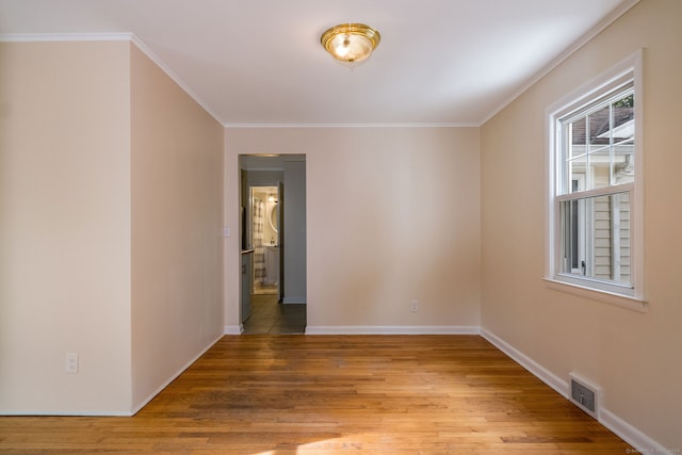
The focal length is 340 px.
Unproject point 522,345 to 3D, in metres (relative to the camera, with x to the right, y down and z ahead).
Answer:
(1.65, 1.07, 3.11)

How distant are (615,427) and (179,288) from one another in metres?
3.20

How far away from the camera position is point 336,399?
2488 millimetres

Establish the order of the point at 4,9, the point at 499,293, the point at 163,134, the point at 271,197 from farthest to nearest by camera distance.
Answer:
the point at 271,197, the point at 499,293, the point at 163,134, the point at 4,9

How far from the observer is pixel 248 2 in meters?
1.92

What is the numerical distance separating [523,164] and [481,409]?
2077 millimetres

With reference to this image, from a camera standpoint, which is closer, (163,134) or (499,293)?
(163,134)

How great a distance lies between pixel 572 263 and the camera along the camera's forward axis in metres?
2.60

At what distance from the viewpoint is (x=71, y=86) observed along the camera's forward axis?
87.6 inches

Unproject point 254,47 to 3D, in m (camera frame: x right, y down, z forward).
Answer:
(-0.61, -1.26, 2.39)

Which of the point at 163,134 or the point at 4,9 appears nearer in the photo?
the point at 4,9

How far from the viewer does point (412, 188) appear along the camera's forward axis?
4.10m

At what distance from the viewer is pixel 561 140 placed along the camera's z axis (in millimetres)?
2658

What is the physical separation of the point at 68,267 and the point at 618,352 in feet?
11.2

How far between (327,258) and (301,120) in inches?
64.8

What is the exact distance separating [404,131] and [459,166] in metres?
0.79

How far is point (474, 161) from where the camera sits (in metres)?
4.11

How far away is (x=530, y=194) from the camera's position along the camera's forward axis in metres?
2.98

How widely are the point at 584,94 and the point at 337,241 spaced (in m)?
2.68

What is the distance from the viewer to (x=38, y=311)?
2.21 meters

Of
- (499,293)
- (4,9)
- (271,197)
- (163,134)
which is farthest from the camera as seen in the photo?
(271,197)

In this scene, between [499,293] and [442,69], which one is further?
[499,293]

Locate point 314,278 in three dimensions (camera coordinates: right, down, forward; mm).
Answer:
(-313, 613, 4102)
